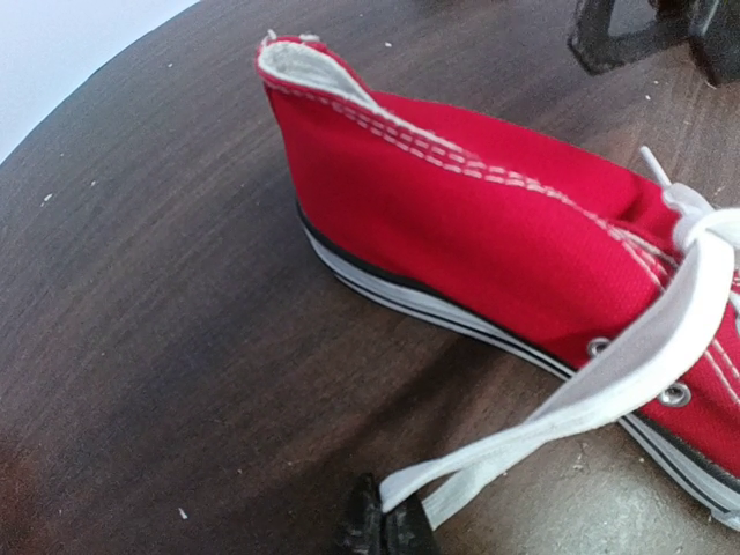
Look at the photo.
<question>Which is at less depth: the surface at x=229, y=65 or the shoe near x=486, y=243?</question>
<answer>the shoe near x=486, y=243</answer>
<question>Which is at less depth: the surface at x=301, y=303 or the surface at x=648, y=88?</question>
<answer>the surface at x=301, y=303</answer>
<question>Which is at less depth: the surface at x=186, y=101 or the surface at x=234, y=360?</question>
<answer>the surface at x=234, y=360</answer>
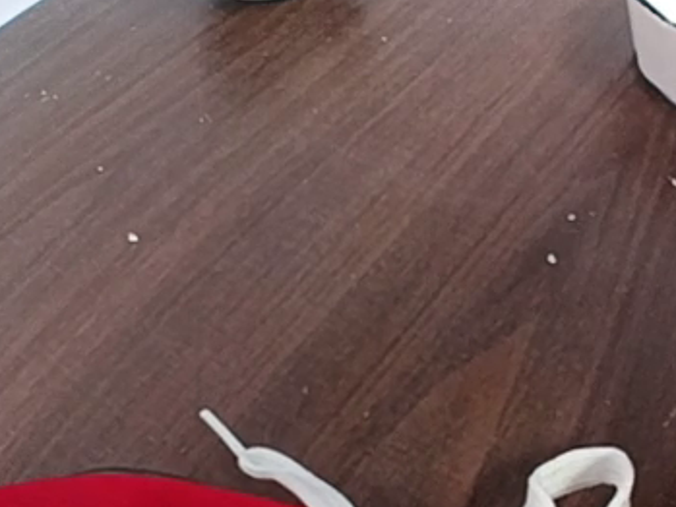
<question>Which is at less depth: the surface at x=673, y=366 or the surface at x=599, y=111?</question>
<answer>the surface at x=673, y=366</answer>
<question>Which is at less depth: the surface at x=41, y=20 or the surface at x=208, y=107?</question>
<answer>the surface at x=208, y=107</answer>
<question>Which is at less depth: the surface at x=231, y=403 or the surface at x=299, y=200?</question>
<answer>the surface at x=231, y=403</answer>
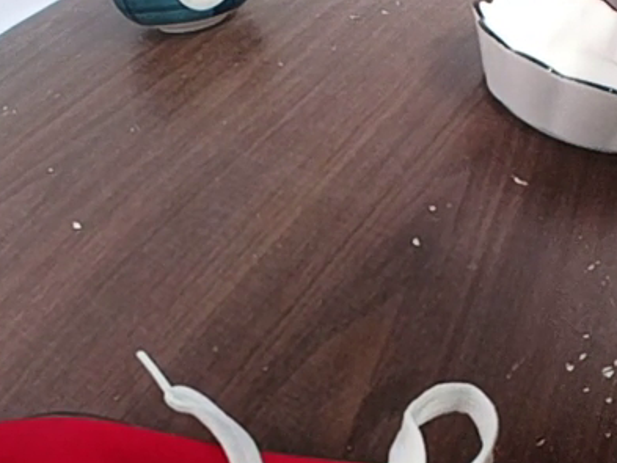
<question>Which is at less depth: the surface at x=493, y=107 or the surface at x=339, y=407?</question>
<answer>the surface at x=339, y=407</answer>
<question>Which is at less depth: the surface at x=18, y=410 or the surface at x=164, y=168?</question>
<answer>the surface at x=18, y=410</answer>
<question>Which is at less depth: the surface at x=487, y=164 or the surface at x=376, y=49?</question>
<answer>the surface at x=487, y=164</answer>
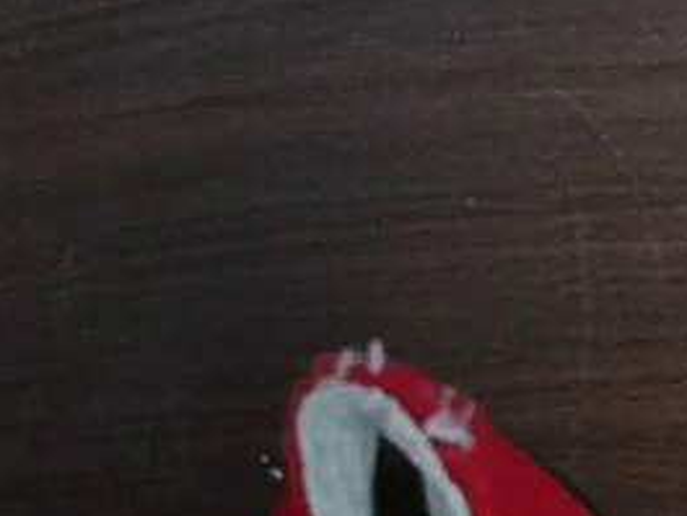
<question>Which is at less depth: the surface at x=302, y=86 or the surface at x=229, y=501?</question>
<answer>the surface at x=229, y=501</answer>
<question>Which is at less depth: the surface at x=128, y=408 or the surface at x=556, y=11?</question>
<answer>the surface at x=128, y=408</answer>
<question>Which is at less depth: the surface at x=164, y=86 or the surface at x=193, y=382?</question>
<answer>the surface at x=193, y=382</answer>
